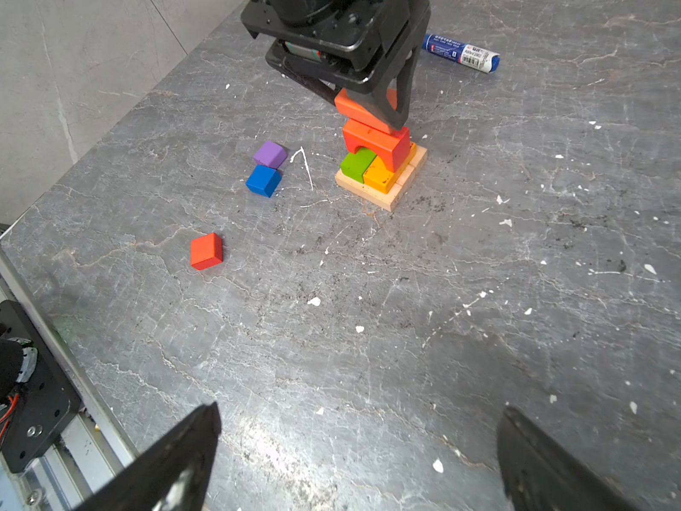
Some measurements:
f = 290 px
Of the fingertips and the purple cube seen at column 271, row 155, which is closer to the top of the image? The purple cube seen at column 271, row 155
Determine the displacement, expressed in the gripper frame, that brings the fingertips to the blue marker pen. Right 5.2in, then up 5.4in, then forward 14.2in
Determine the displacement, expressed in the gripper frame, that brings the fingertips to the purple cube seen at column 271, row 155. Left 4.0in, then up 1.2in, then forward 12.0in
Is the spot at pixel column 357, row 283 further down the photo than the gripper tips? No
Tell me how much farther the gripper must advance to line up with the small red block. 8.8in
